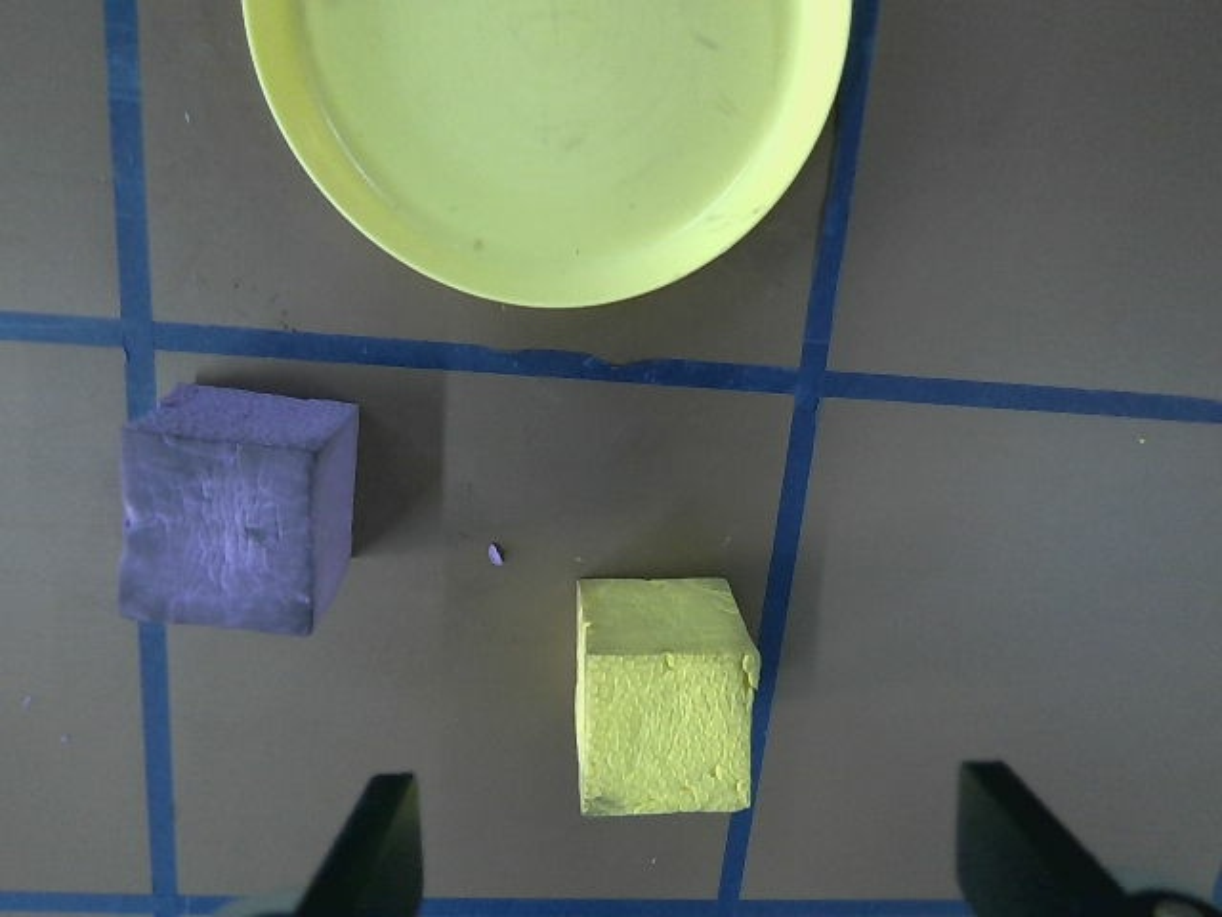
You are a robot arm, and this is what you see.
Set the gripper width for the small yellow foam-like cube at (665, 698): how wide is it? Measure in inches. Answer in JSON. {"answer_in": 2.4}
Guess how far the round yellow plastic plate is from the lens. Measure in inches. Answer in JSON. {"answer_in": 11.6}
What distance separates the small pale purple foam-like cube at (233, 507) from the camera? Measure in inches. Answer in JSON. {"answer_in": 10.4}
